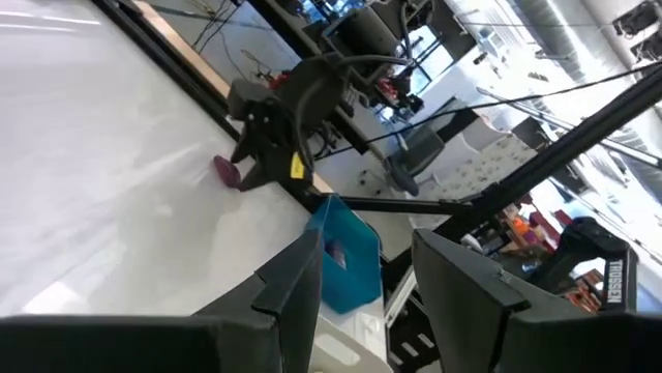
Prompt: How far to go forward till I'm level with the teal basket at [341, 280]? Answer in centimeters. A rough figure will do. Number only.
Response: 30

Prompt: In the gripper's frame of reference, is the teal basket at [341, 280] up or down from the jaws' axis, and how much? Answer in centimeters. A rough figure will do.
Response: 22 down

